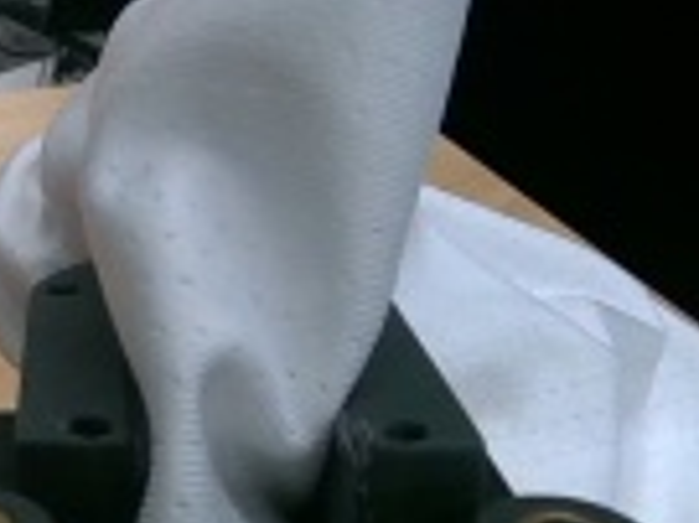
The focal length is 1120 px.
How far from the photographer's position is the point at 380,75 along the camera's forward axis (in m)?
0.092

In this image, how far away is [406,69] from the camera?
0.304 ft

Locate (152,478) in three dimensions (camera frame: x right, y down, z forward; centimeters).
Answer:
(-1.5, 1.6, 8.3)

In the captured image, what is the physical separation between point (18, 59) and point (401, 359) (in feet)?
6.095

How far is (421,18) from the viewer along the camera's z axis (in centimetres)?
9.3

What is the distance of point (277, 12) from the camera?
0.302 ft

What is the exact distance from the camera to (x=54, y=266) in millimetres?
119

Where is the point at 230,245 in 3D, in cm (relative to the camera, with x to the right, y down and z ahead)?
(-1.0, -0.1, 9.0)

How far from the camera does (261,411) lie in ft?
0.280

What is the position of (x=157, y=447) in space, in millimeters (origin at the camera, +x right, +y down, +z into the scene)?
(-14, 14, 83)

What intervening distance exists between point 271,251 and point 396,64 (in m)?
0.018

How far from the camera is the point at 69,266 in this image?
115 mm

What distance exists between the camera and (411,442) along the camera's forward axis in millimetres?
81

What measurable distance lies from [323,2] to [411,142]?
1.3 cm

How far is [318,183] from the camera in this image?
91 millimetres

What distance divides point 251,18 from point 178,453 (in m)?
0.036
